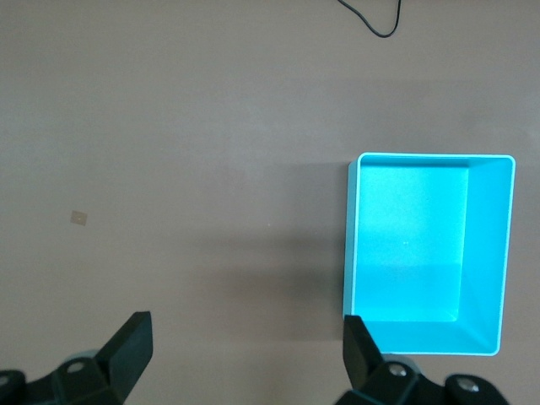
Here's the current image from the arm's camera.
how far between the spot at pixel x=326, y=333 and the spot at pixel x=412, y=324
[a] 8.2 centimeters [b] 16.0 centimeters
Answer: b
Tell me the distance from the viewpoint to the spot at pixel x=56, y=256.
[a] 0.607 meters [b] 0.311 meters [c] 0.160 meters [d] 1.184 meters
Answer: a
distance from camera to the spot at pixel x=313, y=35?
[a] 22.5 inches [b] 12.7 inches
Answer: a
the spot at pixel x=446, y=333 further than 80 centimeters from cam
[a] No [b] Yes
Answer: a
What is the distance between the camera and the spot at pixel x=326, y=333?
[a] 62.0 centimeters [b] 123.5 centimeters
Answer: a
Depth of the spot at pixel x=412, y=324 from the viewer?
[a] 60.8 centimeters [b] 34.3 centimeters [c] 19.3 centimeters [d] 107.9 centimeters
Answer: a
